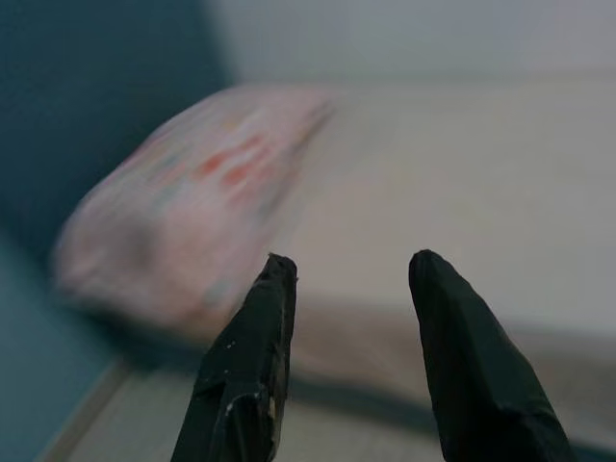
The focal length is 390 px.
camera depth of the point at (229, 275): 59.5 cm
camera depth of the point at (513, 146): 80.6 cm
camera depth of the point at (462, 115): 90.6 cm
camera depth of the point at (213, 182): 65.0 cm
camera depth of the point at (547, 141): 80.6 cm
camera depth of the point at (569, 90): 91.2 cm
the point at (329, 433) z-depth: 85.7 cm
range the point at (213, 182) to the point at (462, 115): 60.3 cm
